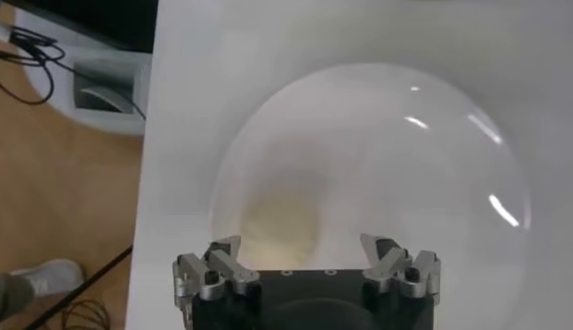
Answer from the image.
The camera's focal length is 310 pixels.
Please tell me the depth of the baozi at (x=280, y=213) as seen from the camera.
approximately 12 in
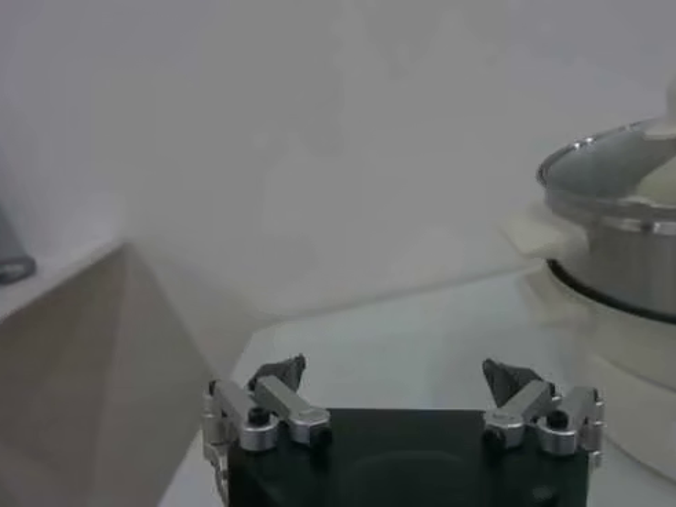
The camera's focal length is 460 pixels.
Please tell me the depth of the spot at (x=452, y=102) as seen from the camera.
approximately 25 in
